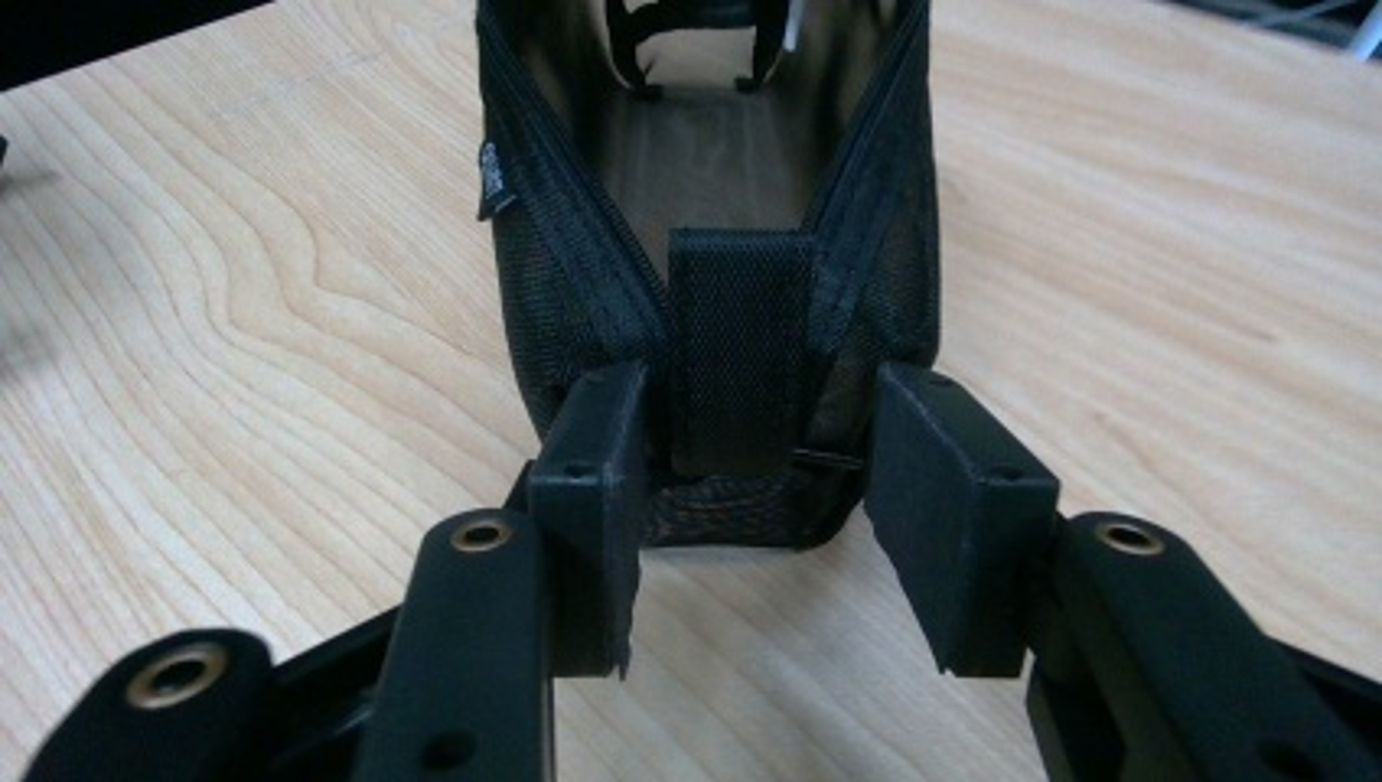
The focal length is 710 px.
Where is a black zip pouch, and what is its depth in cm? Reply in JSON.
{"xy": [708, 167], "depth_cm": 23.8}
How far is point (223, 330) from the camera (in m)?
0.199
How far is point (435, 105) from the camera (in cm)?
27.4
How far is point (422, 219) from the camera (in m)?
0.229
